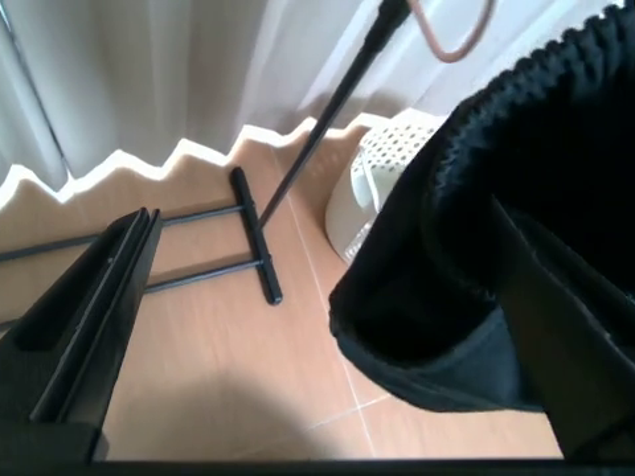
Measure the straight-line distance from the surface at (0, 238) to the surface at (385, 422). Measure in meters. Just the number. 1.062
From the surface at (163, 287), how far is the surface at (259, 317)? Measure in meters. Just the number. 0.255
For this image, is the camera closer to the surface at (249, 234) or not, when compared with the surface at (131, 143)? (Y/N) N
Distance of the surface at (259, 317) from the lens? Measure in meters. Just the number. 1.103
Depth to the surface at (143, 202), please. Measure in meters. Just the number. 1.106
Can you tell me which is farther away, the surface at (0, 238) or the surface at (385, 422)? surface at (385, 422)
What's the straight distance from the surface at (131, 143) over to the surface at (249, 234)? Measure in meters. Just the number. 0.375
